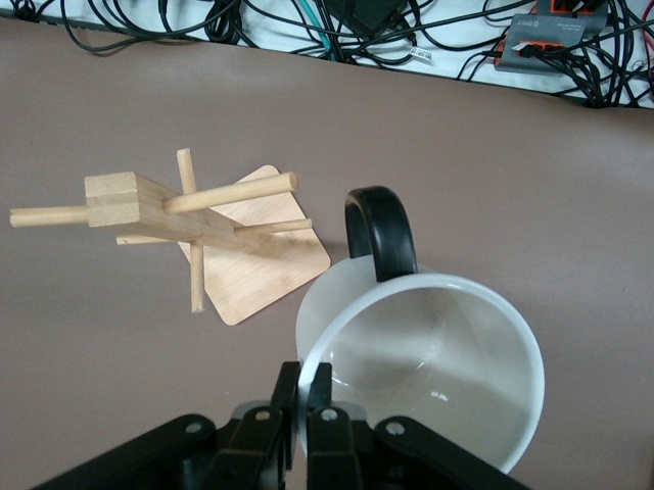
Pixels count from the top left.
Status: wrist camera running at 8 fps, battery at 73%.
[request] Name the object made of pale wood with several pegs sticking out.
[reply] A wooden mug rack
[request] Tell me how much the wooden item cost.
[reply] Can't tell from the photo
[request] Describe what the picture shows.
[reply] A black gripper holds the rim of a white mug with a black handle above a grey-brown surface, near a wooden peg stand, with tangled cables along the top edge.
[request] So how far is the spot at (3, 230) from the cup near (429, 358)?
[reply] In the real scene, the spot at (3, 230) and the cup near (429, 358) are separated by 0.596 m, point to point.
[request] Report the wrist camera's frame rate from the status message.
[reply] 8 fps
